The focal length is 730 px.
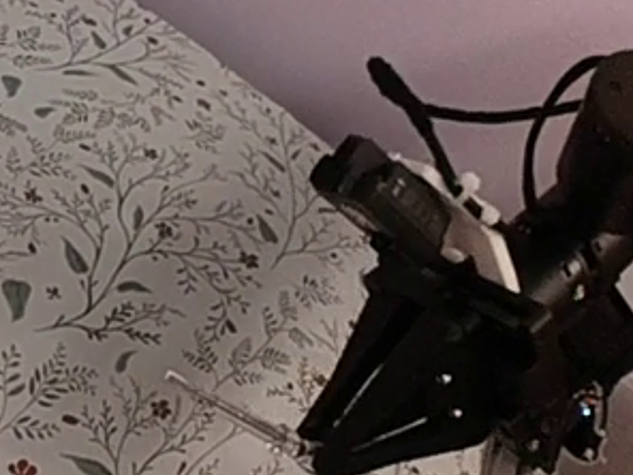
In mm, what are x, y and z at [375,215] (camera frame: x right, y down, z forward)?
(21, -8, 262)

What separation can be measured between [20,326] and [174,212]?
189 millimetres

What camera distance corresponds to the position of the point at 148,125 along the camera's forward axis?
2.082 feet

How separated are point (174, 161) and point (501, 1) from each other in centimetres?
39.2

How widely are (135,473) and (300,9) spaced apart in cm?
57.8

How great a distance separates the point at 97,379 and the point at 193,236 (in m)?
0.17

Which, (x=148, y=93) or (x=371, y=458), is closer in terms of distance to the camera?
(x=371, y=458)

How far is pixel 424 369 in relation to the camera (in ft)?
0.93

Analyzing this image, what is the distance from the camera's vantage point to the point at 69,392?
403mm

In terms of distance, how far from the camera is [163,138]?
0.64 meters

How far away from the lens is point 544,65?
0.76 metres

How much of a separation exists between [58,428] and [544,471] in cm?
43.6

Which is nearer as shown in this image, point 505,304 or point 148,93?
point 505,304

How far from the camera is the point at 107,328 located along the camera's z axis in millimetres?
453

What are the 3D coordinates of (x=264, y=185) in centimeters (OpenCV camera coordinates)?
(-4.9, -4.9, 67.8)

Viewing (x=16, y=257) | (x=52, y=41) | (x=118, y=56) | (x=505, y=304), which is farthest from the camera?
(x=118, y=56)

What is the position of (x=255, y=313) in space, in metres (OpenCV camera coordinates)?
(-0.046, 0.057, 0.547)

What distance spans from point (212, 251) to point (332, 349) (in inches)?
4.80

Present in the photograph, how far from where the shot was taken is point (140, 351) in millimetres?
456

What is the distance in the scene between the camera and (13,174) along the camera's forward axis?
494mm

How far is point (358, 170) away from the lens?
26.1cm

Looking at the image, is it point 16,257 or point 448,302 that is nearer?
point 448,302

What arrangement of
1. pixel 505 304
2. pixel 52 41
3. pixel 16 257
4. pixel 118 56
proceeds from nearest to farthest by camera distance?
pixel 505 304 < pixel 16 257 < pixel 52 41 < pixel 118 56
